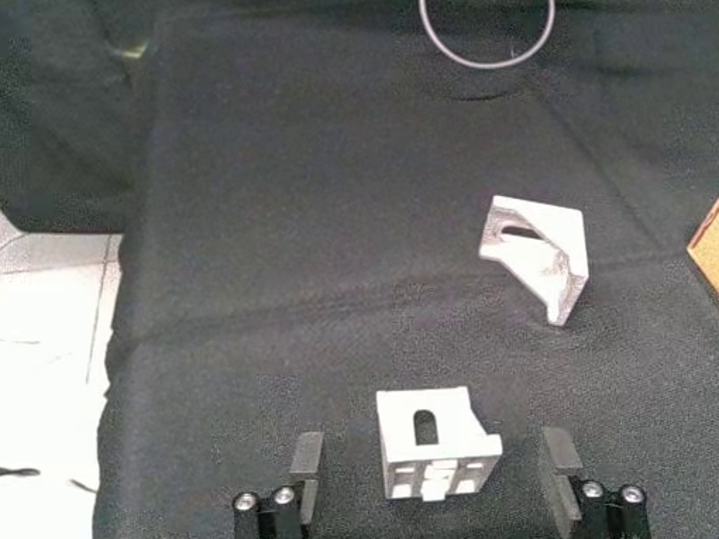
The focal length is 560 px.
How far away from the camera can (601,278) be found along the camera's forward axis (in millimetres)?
258

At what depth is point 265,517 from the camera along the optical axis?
0.441 ft

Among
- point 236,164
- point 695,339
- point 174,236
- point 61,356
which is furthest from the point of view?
point 61,356

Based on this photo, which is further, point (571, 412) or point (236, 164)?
point (236, 164)

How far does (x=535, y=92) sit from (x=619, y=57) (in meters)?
0.084

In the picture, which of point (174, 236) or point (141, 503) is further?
point (174, 236)

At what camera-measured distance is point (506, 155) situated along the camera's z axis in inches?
12.20

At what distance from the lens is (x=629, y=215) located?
283 mm

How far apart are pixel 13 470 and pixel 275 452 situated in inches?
36.80

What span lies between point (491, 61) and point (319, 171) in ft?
0.515

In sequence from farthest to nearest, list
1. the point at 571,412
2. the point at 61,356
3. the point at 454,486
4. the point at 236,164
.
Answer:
1. the point at 61,356
2. the point at 236,164
3. the point at 571,412
4. the point at 454,486

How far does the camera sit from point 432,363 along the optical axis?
230 mm

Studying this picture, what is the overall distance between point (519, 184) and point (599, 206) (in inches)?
1.72

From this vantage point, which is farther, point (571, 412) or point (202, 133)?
point (202, 133)

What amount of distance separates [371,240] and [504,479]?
0.407 feet

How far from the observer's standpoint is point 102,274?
116.1 centimetres

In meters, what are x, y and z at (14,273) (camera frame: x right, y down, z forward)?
(-0.706, 0.007, 1.172)

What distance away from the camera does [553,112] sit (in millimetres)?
336

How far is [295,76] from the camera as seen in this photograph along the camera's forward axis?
35.2 centimetres

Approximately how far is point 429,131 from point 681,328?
0.169 m

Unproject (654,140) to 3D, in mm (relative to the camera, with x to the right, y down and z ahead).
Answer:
(178, -78, 322)

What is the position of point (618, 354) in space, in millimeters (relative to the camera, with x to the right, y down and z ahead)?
(111, 37, 233)

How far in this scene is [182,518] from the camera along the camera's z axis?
0.195 metres
